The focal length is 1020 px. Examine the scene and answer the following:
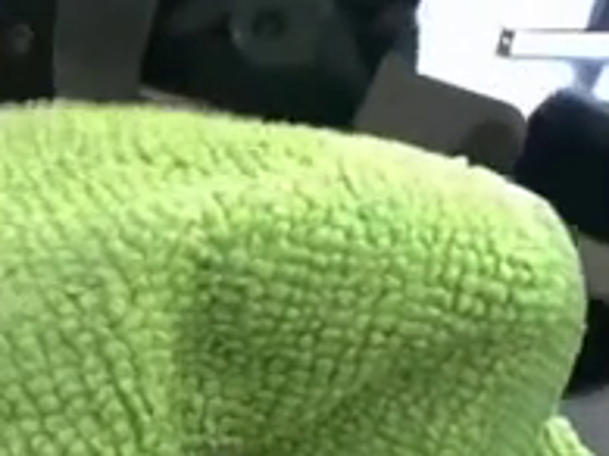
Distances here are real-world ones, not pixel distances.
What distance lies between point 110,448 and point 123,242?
18mm

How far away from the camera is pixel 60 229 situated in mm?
86

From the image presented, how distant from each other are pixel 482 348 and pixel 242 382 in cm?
2.4

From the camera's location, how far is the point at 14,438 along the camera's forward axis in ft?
0.247

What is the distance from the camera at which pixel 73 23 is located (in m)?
0.187

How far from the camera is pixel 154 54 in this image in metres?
0.209

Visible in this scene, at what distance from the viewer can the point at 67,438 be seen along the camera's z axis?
76 mm

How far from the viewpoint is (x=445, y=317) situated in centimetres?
9.7

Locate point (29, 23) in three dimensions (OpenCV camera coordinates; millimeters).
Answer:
(-52, -39, 192)

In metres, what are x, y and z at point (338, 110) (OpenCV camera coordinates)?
(0.005, -0.023, 0.212)

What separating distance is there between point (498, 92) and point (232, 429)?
12.4 centimetres

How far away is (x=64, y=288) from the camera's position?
3.23 inches

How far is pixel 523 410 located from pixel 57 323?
4.8 centimetres

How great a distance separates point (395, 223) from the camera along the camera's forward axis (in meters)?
0.097

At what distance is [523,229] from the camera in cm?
10.4

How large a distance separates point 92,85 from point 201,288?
0.108m

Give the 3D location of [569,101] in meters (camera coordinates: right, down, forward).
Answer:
(0.046, -0.022, 0.207)
